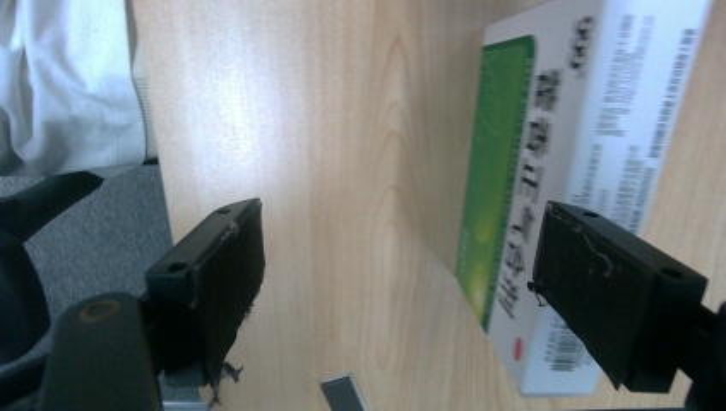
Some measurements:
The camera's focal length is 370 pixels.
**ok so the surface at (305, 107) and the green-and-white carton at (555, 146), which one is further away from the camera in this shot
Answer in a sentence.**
Comparing the surface at (305, 107) with the green-and-white carton at (555, 146), the object at greater depth is the surface at (305, 107).

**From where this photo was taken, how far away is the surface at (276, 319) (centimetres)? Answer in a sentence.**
Measured from the camera, the surface at (276, 319) is 23.1 centimetres away.

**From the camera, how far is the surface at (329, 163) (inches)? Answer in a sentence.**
Relative to the camera, the surface at (329, 163) sits at a depth of 7.9 inches.

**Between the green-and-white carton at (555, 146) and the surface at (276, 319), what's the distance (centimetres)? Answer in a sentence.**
Between the green-and-white carton at (555, 146) and the surface at (276, 319), the distance is 18.4 centimetres.

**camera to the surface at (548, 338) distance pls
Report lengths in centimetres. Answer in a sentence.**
From the viewpoint of this photo, the surface at (548, 338) is 13.3 centimetres away.

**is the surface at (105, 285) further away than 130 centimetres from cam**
No.

